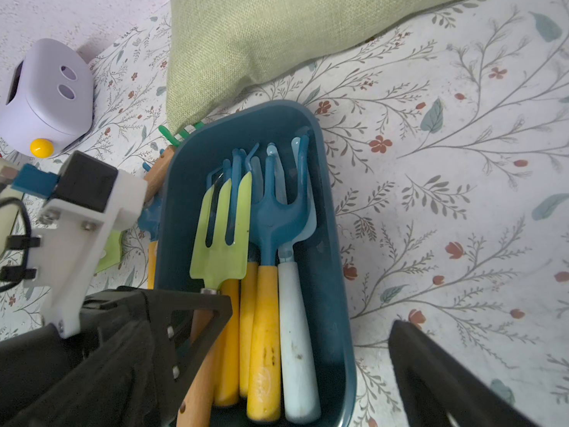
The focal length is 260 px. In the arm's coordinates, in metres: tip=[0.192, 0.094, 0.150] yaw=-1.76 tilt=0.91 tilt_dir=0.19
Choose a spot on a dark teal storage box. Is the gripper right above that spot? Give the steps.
Dark teal storage box: at (271, 122)
Going straight down, the gripper lands at: (346, 315)
Gap right in the image ≈ -0.046 m
Gap up in the image ≈ 0.160 m
Image right, in the arm's axes = (cos(yaw), sin(yaw)) = (cos(-1.76), sin(-1.76)) = (-0.188, -0.982)
Image up, in the arm's axes = (-sin(yaw), cos(yaw)) = (0.982, -0.188)
Move = gap right · image right + gap up · image up = -0.046 · (-0.188, -0.982) + 0.160 · (0.982, -0.188) = (0.166, 0.015) m
Goal = tip + move = (0.192, 0.094) + (0.166, 0.015) = (0.358, 0.109) m
Length of the move = √(0.166² + 0.015²) = 0.167 m
Lined up (within 0.02 m)? 0.167 ≥ 0.02, so no
